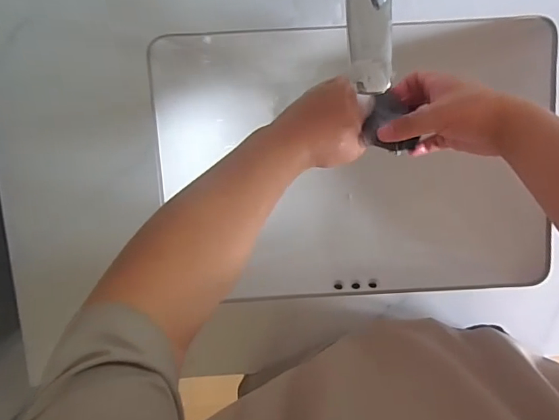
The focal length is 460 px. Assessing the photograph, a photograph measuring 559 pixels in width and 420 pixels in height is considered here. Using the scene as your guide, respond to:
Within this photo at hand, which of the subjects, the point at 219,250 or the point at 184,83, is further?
the point at 184,83

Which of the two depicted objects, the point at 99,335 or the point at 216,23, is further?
the point at 216,23

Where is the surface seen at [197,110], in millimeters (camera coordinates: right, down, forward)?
(-99, -121, 559)

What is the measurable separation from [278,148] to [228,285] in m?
0.133

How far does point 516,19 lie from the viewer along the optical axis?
47.9 cm

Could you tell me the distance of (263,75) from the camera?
595 mm

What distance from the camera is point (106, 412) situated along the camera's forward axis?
0.812ft

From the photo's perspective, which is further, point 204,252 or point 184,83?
point 184,83

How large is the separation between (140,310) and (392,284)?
340mm

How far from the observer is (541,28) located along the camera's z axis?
470 millimetres

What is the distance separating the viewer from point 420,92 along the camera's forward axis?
473 mm

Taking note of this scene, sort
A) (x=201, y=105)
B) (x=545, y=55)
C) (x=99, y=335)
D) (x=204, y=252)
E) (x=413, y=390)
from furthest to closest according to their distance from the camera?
1. (x=201, y=105)
2. (x=545, y=55)
3. (x=204, y=252)
4. (x=413, y=390)
5. (x=99, y=335)

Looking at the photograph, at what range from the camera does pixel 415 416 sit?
29.0 cm

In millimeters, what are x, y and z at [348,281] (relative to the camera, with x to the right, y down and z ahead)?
(87, 88, 577)

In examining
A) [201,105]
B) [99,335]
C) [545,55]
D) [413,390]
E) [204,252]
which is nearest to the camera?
[99,335]

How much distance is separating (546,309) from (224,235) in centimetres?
40.5

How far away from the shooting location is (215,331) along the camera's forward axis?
1.658 ft

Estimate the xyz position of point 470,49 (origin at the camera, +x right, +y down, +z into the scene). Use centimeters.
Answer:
(21.6, -18.1, 50.5)

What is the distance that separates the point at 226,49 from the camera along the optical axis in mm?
552

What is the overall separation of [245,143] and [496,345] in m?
0.270

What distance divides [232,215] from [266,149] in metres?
0.080

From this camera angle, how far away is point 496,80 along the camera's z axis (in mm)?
505

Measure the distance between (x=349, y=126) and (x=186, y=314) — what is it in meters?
0.228
